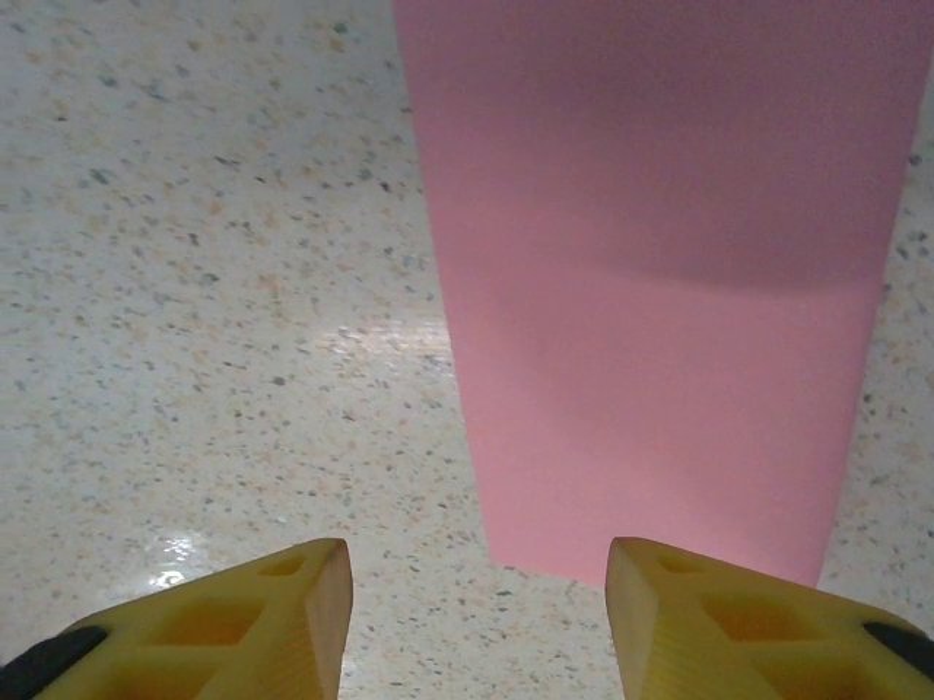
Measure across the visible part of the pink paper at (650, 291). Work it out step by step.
Actual size ≈ 10.4 cm
Opposite edges: (444, 291), (879, 291)
Size in pixels = 879 − 444 = 435 px
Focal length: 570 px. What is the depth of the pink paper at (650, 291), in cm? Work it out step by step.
Distance = focal length × actual size ÷ size in pixels = 570 × 10.4 ÷ 435 = 13.6 cm
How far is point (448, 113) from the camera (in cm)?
13.0
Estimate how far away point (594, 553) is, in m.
0.189
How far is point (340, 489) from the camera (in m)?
0.197
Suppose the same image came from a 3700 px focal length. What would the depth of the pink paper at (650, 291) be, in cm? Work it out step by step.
Distance = focal length × actual size ÷ size in pixels = 3700 × 10.4 ÷ 435 = 88.5 cm
